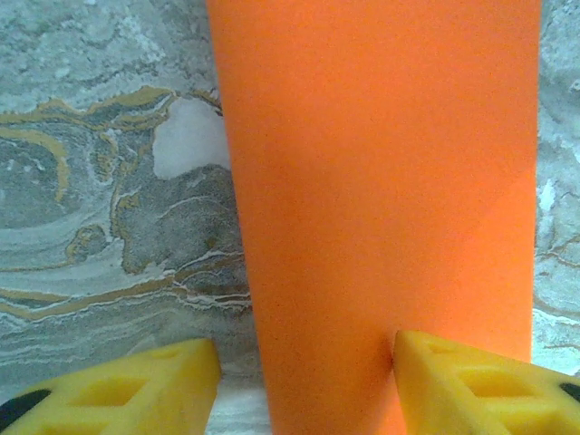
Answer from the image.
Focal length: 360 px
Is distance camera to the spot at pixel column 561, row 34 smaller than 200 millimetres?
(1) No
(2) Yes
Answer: 2
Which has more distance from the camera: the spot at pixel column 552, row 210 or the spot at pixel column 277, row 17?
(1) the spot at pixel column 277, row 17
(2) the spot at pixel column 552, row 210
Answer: 2
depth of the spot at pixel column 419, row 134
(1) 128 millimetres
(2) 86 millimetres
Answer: 2
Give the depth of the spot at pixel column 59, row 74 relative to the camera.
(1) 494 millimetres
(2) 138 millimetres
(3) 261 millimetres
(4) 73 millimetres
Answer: 4
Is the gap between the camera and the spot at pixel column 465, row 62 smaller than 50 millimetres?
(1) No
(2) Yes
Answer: 1
